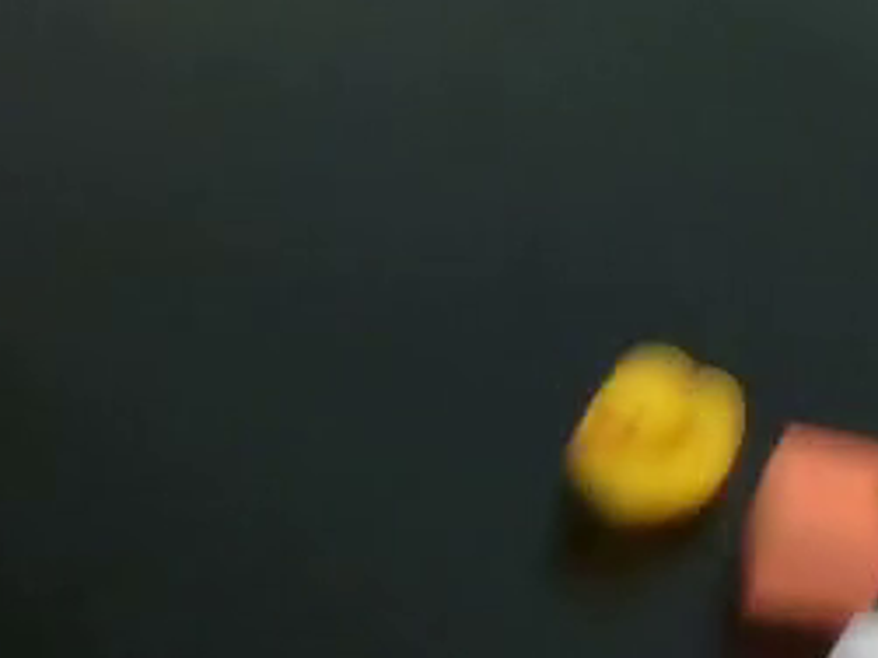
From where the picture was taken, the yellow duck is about 58 cm away.
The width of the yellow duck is 4 cm.
